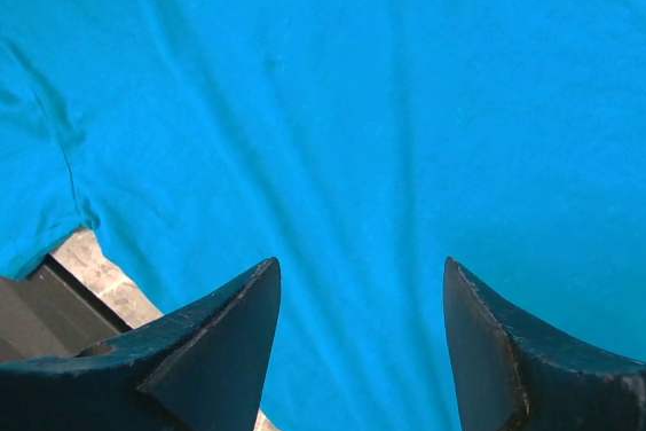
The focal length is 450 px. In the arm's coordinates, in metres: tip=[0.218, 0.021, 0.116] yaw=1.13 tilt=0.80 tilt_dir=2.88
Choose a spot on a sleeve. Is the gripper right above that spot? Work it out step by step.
Sleeve: pixel (39, 214)
Going straight down, the gripper lands at: (402, 231)
Offset right in the image ≈ -0.241 m
Offset up in the image ≈ 0.006 m
Image right, in the arm's axes = (cos(yaw), sin(yaw)) = (cos(1.13), sin(1.13)) = (0.427, 0.904)
Image up, in the arm's axes = (-sin(yaw), cos(yaw)) = (-0.904, 0.427)
Move = offset right × image right + offset up × image up = -0.241 × (0.427, 0.904) + 0.006 × (-0.904, 0.427) = (-0.108, -0.215) m
New position = tip + move = (0.218, 0.021) + (-0.108, -0.215) = (0.110, -0.194) m
Length of the move = √((-0.108)² + (-0.215)²) = 0.241 m
Lined up (within 0.02 m)? 0.241 ≥ 0.02, so no
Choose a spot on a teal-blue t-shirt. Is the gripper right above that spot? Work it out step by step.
Teal-blue t-shirt: pixel (360, 114)
Going straight down, the gripper lands at: (402, 231)
Offset right in the image ≈ -0.024 m
Offset up in the image ≈ 0.066 m
Image right, in the arm's axes = (cos(yaw), sin(yaw)) = (cos(1.13), sin(1.13)) = (0.427, 0.904)
Image up, in the arm's axes = (-sin(yaw), cos(yaw)) = (-0.904, 0.427)
Move = offset right × image right + offset up × image up = -0.024 × (0.427, 0.904) + 0.066 × (-0.904, 0.427) = (-0.070, 0.006) m
New position = tip + move = (0.218, 0.021) + (-0.070, 0.006) = (0.148, 0.027) m
Length of the move = √((-0.070)² + 0.006²) = 0.070 m
Lined up (within 0.02 m)? 0.070 ≥ 0.02, so no
